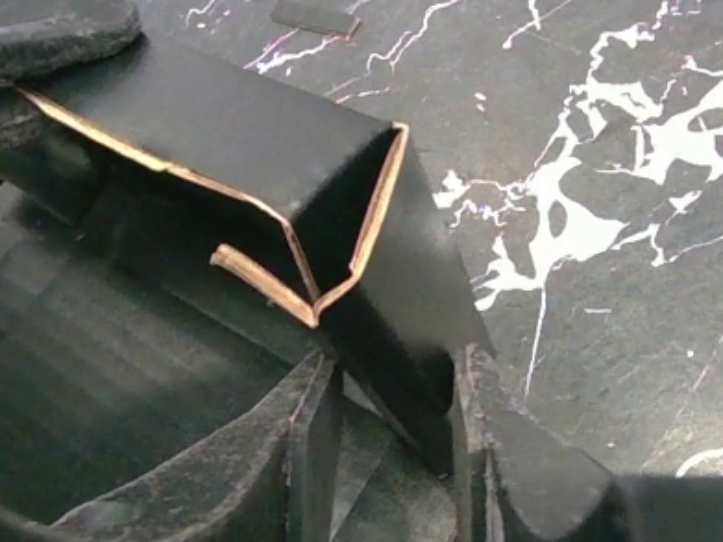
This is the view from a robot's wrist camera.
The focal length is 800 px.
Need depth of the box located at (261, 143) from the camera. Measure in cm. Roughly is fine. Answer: 12
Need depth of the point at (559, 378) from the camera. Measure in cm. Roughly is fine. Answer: 17
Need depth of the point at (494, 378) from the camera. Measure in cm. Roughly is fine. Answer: 12
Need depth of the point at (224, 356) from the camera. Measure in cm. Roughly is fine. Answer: 20
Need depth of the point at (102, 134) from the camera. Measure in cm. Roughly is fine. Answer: 13
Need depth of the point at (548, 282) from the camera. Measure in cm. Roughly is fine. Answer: 18
